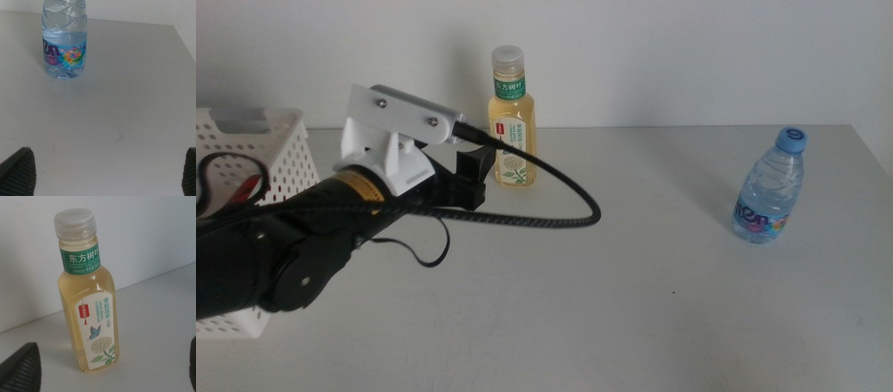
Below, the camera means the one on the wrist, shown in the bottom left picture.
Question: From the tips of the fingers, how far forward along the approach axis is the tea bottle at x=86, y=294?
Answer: 0.136 metres

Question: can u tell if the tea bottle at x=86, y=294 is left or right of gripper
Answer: Left

